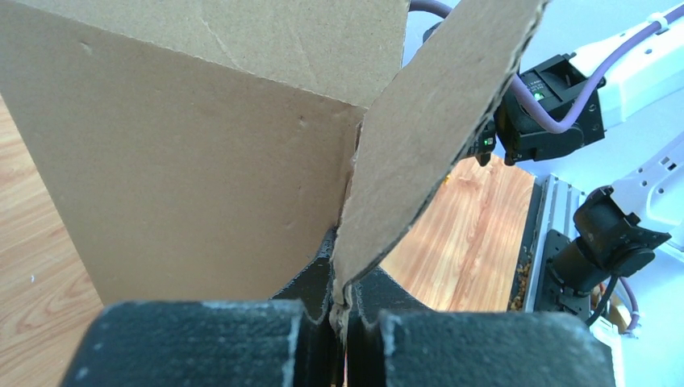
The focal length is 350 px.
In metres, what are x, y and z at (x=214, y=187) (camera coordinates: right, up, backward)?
(-0.060, 0.004, -0.155)

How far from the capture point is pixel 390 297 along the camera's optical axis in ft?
0.26

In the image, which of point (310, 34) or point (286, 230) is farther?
point (286, 230)

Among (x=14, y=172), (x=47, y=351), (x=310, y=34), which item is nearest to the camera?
(x=310, y=34)

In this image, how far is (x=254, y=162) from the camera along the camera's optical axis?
0.455 feet

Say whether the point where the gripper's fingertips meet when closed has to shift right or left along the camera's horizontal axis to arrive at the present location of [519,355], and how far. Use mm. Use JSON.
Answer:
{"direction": "right", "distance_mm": 17}

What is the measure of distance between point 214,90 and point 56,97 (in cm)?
8.7

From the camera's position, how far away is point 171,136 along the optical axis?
145 mm

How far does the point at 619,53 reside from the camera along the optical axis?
0.28 meters

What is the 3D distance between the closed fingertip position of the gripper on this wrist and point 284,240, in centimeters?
2.9

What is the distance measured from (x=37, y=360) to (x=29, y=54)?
247mm

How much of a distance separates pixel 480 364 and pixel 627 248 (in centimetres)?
50.6

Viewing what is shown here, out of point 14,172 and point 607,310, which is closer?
point 14,172

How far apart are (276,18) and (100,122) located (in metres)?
0.10

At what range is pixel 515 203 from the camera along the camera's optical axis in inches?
24.58

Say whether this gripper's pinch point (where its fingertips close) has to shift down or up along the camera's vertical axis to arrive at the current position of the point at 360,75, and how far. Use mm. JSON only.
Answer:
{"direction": "up", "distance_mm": 58}

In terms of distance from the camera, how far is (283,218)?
0.497 ft

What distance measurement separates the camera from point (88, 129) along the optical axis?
0.16m

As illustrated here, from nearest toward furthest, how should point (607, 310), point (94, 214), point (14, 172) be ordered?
point (94, 214) → point (14, 172) → point (607, 310)

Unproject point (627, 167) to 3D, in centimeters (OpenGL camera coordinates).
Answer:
(55.1, 5.8, -68.1)

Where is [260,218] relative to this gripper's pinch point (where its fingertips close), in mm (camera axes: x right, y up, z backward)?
(-38, 8, -7)

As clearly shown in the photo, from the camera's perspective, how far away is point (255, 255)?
17.2 centimetres

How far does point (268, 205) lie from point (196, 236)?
58 millimetres

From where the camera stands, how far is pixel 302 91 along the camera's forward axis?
4.53 inches

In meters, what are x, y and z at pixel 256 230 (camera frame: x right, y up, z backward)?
(-0.043, -0.016, -0.161)

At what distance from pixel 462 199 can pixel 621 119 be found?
30.1cm

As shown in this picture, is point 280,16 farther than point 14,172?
No
